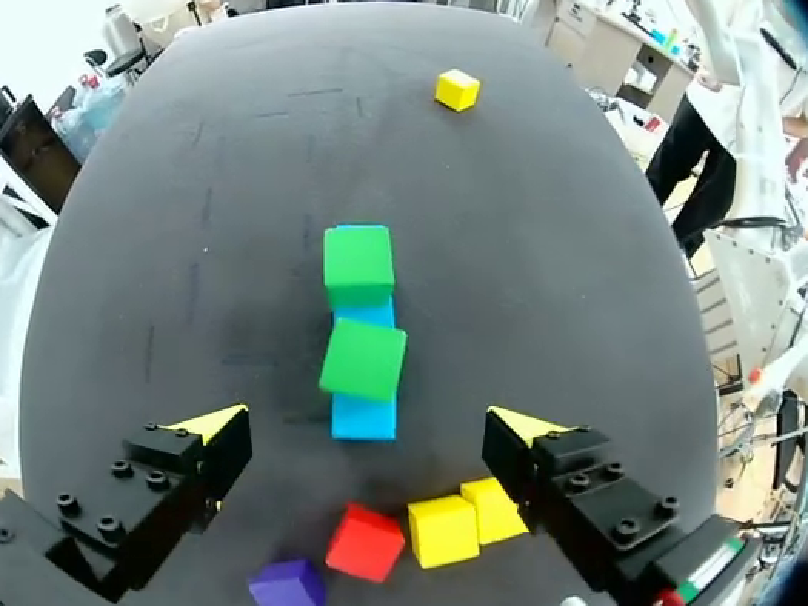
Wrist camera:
[INFO] estimated width of the green cube at <362, 362>: 3 centimeters.
[INFO] depth to the red cube at <370, 540>: 12 centimeters.
